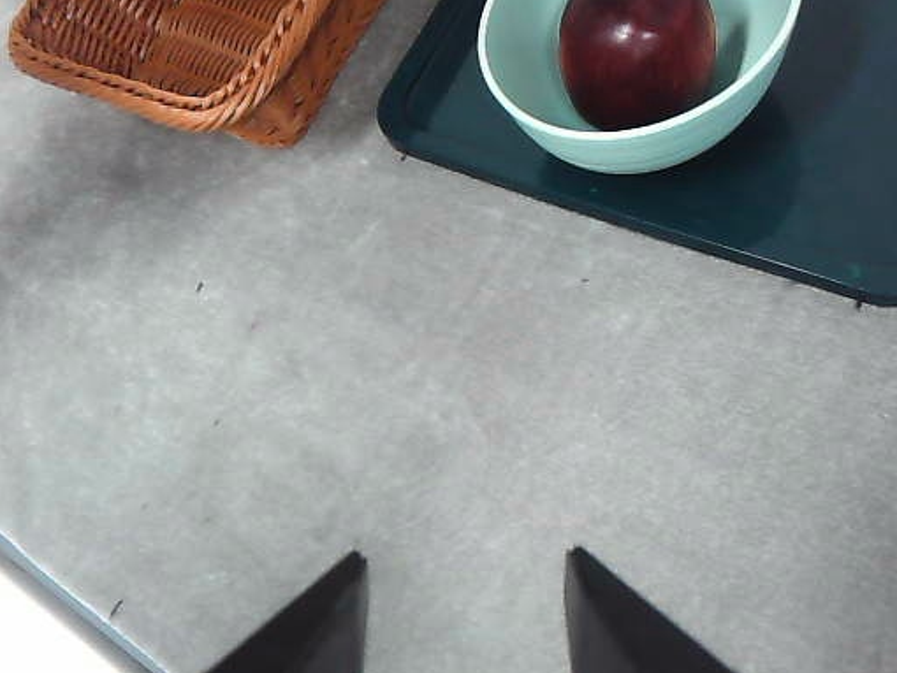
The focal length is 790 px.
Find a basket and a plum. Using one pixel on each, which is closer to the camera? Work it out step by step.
Basket: at (187, 39), depth ~ 46.0 cm
Plum: at (637, 41), depth ~ 29.1 cm
Depths: 29.1 < 46.0
Answer: plum
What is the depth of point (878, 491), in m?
0.268
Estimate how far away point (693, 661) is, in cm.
8.7
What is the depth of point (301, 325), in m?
0.371
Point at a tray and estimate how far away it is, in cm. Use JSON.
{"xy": [871, 178], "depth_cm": 30.2}
